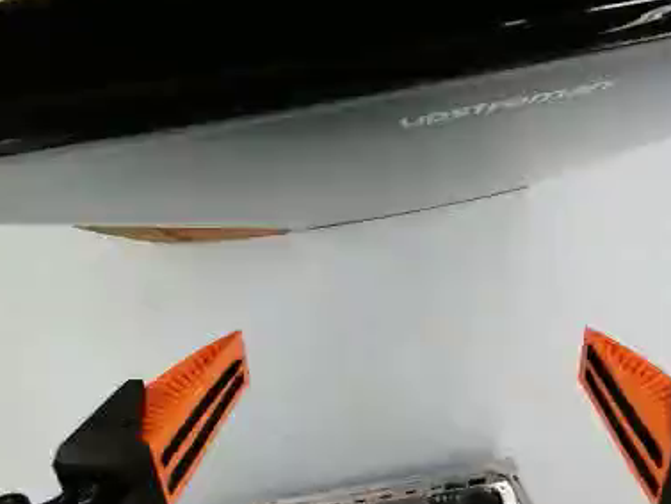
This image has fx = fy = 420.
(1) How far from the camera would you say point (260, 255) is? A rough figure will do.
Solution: Point (260, 255) sits about 0.92 m away.
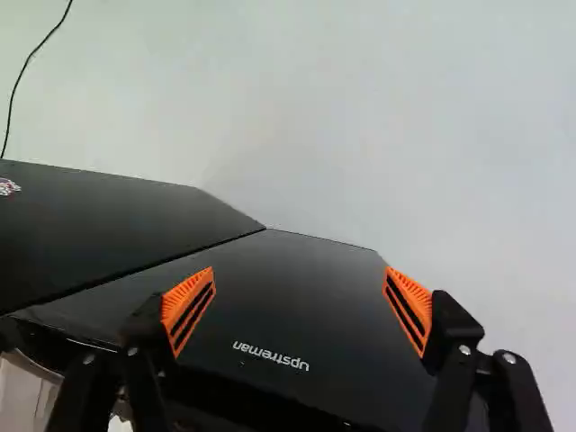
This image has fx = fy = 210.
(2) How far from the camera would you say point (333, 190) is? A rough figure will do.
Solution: Point (333, 190) sits about 0.89 m away.
